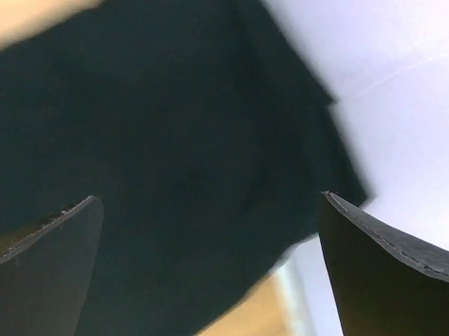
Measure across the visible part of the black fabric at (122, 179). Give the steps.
Actual size ≈ 25.7 cm
Endpoints: (45, 32), (200, 328)
Size in pixels = √((200 - 45)² + (328 - 32)²) = 334 px
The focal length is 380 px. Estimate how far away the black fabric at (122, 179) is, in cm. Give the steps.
Distance = focal length · actual size / size in pixels = 380 · 25.7 / 334 = 29.2 cm
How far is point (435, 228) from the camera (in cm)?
23.5
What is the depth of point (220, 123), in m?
0.295
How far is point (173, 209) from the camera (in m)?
0.284
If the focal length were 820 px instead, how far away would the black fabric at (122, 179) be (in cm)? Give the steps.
Distance = focal length · actual size / size in pixels = 820 · 25.7 / 334 = 63.1 cm
